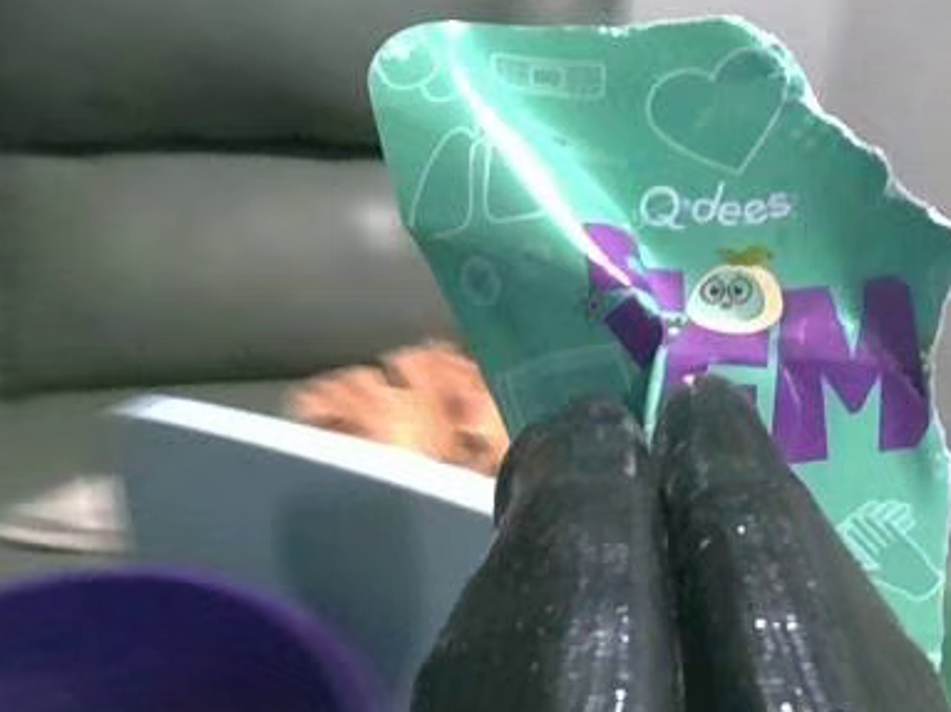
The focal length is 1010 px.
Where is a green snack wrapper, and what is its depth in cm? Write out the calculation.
Position in the image: (639, 209)
Edges: (371, 86), (930, 390)
Span in the image = √((930 − 371)² + (390 − 86)²) = 636 px
Physical span ≈ 8.0 cm
Depth = focal length × physical span / span in the image = 1010 × 8.0 / 636 = 12.7 cm
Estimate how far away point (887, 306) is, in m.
0.128
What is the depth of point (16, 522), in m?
0.828
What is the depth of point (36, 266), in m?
0.998
